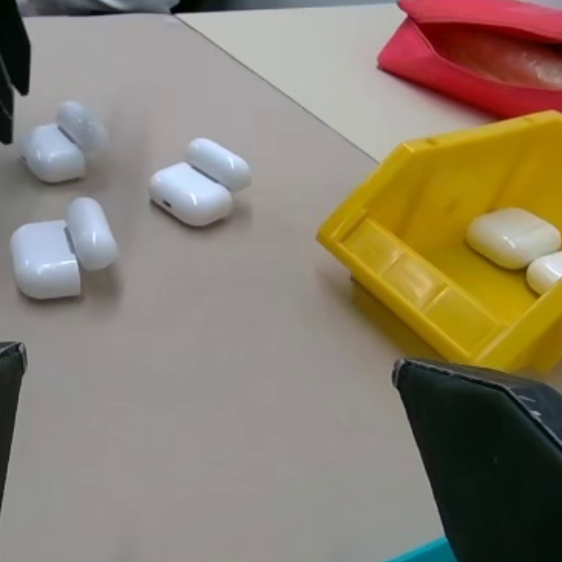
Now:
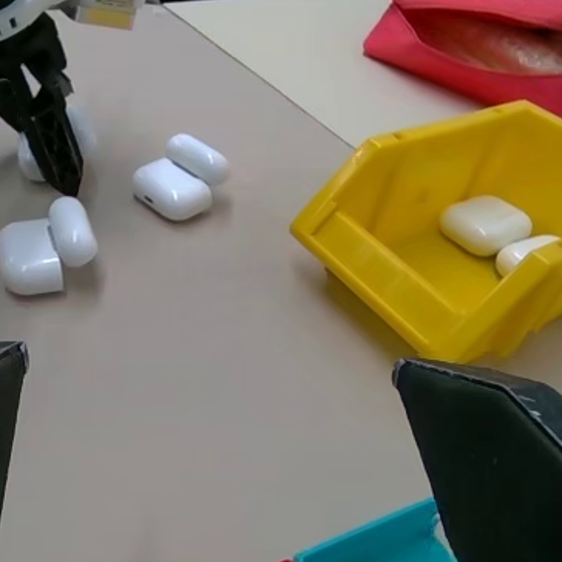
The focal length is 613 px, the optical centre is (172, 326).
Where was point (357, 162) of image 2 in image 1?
[390, 167]
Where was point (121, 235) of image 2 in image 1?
[138, 240]
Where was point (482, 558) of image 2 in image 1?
on the gripper
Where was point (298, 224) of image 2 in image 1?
[326, 231]
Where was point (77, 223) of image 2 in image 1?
[97, 224]
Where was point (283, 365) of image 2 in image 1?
[312, 376]
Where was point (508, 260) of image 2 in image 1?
[540, 272]
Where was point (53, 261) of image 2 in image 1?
[71, 264]
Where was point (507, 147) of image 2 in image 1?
[536, 158]
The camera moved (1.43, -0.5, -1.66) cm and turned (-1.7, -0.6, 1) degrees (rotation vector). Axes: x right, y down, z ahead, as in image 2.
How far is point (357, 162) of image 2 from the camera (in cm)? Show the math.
Match in image 1: (390, 167)
Lens distortion: small
Without the rotation = (390, 167) rotated by (1.7, 0.6, -1) degrees = (396, 143)
Parallax in x = 396 − 357 = 39 px
Pixels from centre = 396 − 172 = 224 px
Depth = (focal length × move right − pixels from centre × move ahead) ÷ parallax = (613 × 1.43 − 224 × (-1.66)) ÷ 39 = (876.59 − (-371.84)) ÷ 39 = 1248.43 ÷ 39 = 32.0 cm
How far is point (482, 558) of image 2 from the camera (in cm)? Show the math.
Match in image 1: it moves with the camera, so can't triangulate
Estimated depth ≈ 7.8 cm
